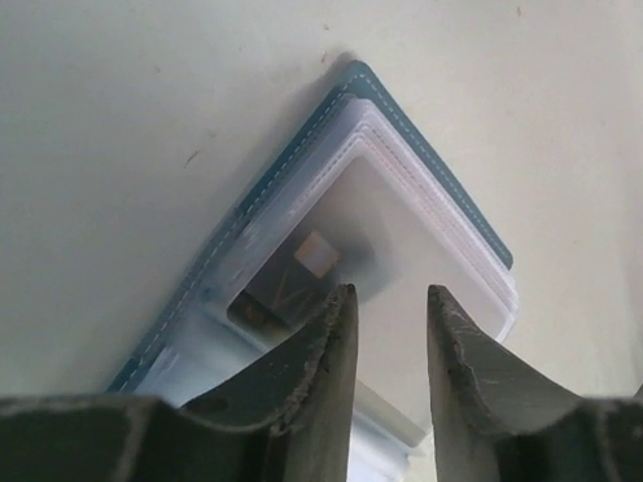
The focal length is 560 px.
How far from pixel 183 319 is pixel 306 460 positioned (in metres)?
0.079

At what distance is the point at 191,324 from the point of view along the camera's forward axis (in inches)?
5.46

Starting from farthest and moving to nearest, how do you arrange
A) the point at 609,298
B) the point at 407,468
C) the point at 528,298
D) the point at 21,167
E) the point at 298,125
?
1. the point at 609,298
2. the point at 528,298
3. the point at 407,468
4. the point at 298,125
5. the point at 21,167

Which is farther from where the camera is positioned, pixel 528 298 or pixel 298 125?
pixel 528 298

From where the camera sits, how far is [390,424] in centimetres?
17.2

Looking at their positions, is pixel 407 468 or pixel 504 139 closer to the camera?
pixel 407 468

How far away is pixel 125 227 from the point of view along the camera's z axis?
13.5 cm

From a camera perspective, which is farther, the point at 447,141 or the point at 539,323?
the point at 539,323

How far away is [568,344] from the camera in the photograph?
0.249 metres

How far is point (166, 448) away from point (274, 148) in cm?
12.2

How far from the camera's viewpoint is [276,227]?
0.139m

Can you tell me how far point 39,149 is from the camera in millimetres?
124

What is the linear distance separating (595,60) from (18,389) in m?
0.245

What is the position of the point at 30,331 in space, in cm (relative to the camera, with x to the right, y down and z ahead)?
(-6.1, 1.9, 12.7)

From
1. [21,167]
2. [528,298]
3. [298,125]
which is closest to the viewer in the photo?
[21,167]

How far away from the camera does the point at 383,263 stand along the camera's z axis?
6.18 inches

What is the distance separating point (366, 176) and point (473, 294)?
58 mm

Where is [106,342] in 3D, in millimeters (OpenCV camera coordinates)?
(-48, 23, 136)

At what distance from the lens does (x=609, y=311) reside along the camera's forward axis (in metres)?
0.268

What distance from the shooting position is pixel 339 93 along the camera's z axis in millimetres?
157

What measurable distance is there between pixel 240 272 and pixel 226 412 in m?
0.066

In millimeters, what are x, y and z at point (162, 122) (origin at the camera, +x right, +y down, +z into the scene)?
(-37, -28, 136)

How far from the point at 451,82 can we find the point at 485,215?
52 mm
